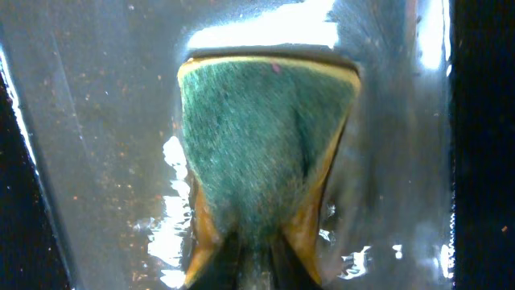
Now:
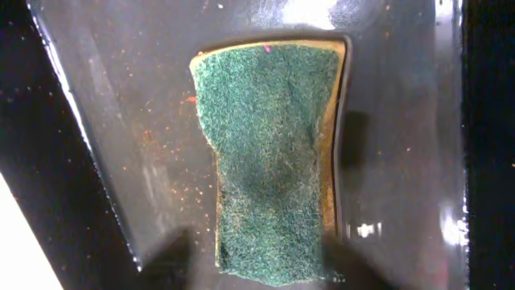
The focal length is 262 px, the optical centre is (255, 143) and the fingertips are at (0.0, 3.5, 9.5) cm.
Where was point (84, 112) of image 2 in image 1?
[36, 132]
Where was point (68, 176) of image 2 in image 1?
[10, 203]
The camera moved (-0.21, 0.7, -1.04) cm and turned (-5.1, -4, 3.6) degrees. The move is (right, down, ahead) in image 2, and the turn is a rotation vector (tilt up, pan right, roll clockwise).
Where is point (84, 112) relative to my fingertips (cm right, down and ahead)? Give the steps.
Match in image 1: (36, 132)
Lens distortion: small
Corrected for the turn = (36, 132) rotated by (5.1, 4, -3.6) degrees = (63, 122)
Disparity in x = 63 − 84 = -21 px
Pixels from centre = 63 − 255 = -192 px
Depth = (focal length × move right − pixels from centre × move ahead) / disparity = (262 × (-0.21) − (-192) × (-1.04)) / (-21) = (-55.02 − 199.68) / (-21) = -254.7 / (-21) = 12.1 cm
Right of the camera = (x − centre x) × depth / focal length = (84 − 255) × 12.1 / 262 = -7.9 cm
Down from the camera = (y − centre y) × depth / focal length = (112 − 143) × 12.1 / 262 = -1.4 cm
Offset = (right, down, depth) − fingertips = (-7.9, -1.4, 12.1) − (0.0, 3.5, 9.5) = (-7.9, -4.9, 2.6) cm
Between the fingers? no
